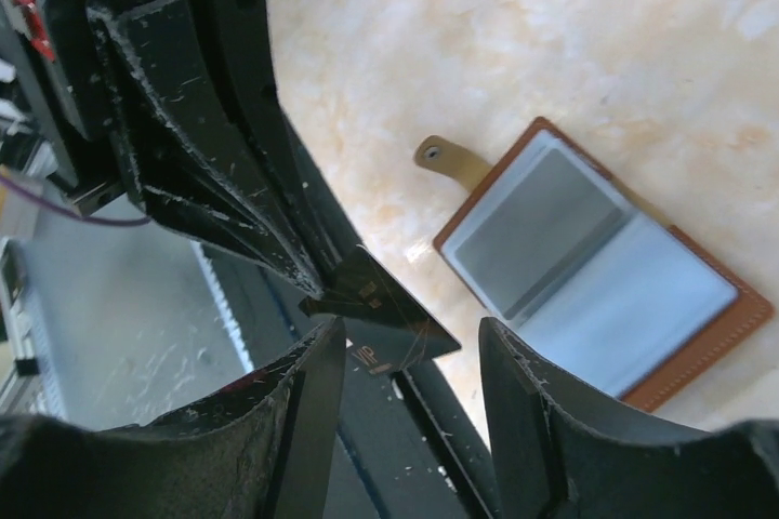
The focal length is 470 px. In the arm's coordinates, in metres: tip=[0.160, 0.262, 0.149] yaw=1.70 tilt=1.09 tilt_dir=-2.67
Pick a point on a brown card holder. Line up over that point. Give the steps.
Brown card holder: at (743, 316)
Spot straight below the gripper: (440, 326)
Gap right in the picture ~ 0.092 m
Gap up in the picture ~ 0.004 m
Picture right, in the arm's axes = (cos(yaw), sin(yaw)) = (cos(1.70), sin(1.70)) = (-0.129, 0.992)
Picture up, in the arm's axes = (-sin(yaw), cos(yaw)) = (-0.992, -0.129)
Move = gap right * picture right + gap up * picture up = 0.092 * (-0.129, 0.992) + 0.004 * (-0.992, -0.129) = (-0.016, 0.091) m
New position = tip + move = (0.160, 0.262) + (-0.016, 0.091) = (0.144, 0.353) m
Length of the move = sqrt((-0.016)**2 + 0.091**2) = 0.092 m
Lined up already (within 0.02 m)? 0.092 >= 0.02, so no
